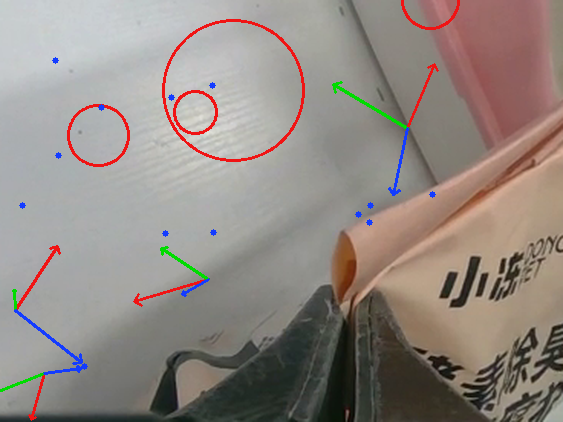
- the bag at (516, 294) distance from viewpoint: 180 millimetres
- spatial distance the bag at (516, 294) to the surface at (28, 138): 239 millimetres
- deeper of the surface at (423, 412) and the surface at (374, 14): The surface at (374, 14)
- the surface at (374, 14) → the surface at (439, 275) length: 333 millimetres
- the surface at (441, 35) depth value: 400 millimetres
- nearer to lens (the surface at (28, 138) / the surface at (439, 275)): The surface at (439, 275)
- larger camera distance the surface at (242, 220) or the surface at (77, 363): The surface at (242, 220)
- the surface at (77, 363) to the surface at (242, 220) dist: 117 millimetres
